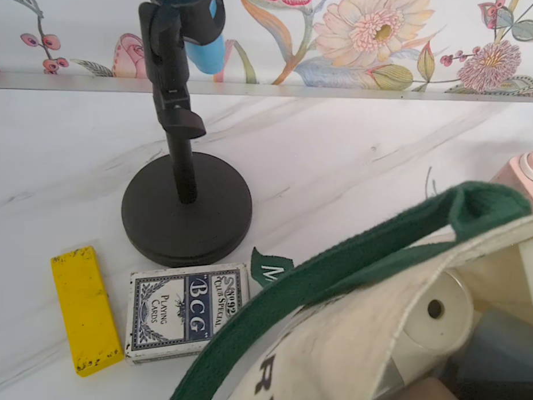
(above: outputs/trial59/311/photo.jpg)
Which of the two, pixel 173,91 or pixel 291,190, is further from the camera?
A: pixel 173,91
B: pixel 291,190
B
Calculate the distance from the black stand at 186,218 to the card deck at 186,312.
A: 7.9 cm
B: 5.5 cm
A
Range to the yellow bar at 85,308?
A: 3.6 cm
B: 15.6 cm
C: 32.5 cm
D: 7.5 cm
C
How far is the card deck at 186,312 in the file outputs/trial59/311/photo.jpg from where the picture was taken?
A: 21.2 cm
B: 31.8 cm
B
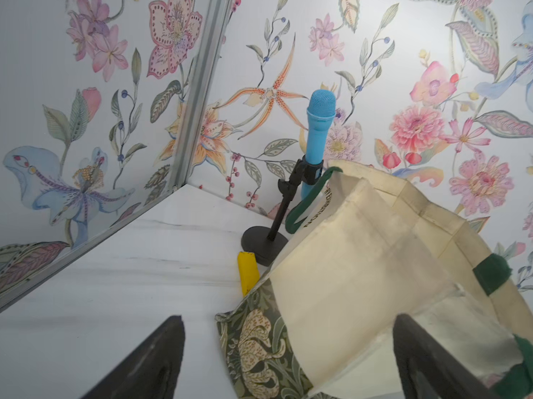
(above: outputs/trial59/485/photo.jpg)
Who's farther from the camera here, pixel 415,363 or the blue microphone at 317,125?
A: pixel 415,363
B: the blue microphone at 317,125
B
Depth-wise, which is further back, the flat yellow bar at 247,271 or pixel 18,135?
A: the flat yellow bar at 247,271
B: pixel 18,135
A
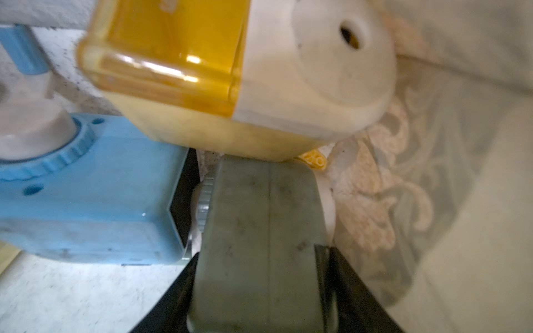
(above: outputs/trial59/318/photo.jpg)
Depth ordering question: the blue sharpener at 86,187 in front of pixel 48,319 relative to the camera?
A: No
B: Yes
B
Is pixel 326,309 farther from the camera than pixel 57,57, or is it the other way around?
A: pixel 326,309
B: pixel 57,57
B
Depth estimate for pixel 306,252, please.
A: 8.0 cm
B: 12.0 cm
A
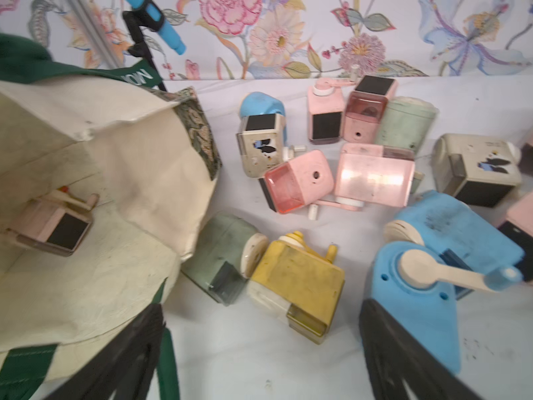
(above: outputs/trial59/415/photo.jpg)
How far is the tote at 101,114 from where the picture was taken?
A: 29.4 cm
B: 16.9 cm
B
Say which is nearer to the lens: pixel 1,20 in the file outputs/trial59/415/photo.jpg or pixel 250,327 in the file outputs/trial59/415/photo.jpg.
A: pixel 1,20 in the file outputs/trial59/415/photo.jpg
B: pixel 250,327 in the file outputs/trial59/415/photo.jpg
B
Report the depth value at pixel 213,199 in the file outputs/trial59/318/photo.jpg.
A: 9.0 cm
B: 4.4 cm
A
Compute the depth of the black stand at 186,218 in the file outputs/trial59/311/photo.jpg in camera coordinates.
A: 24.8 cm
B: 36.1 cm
B
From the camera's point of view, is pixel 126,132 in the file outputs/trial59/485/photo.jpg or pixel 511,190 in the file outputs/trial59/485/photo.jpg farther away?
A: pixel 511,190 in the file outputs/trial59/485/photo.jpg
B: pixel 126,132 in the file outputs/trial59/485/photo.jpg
A
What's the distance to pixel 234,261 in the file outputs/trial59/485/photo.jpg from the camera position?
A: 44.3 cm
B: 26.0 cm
A
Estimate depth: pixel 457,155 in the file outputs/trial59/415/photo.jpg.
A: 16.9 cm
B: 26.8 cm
B
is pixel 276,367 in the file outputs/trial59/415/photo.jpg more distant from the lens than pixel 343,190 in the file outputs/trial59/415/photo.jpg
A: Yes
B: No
B
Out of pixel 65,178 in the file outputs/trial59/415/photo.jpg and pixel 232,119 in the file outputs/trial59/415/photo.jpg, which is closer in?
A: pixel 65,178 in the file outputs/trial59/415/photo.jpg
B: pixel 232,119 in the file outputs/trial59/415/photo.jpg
A
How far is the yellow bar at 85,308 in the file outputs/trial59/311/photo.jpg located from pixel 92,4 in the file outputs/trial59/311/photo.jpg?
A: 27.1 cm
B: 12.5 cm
A
